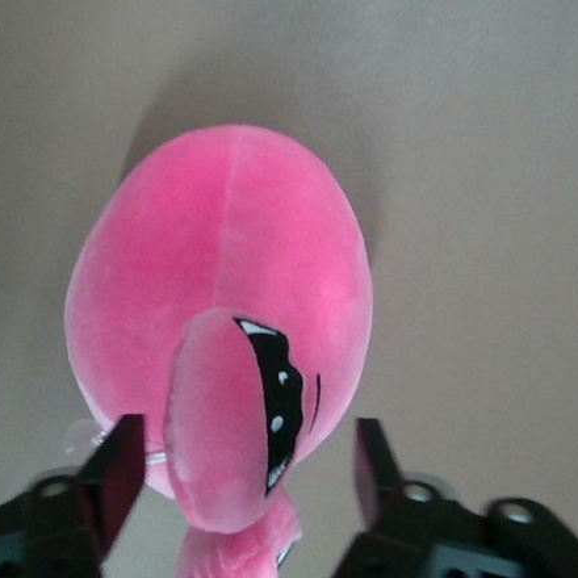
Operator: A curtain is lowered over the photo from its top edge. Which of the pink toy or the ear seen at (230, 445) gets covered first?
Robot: the pink toy
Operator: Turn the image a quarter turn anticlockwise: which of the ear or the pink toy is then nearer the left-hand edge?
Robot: the pink toy
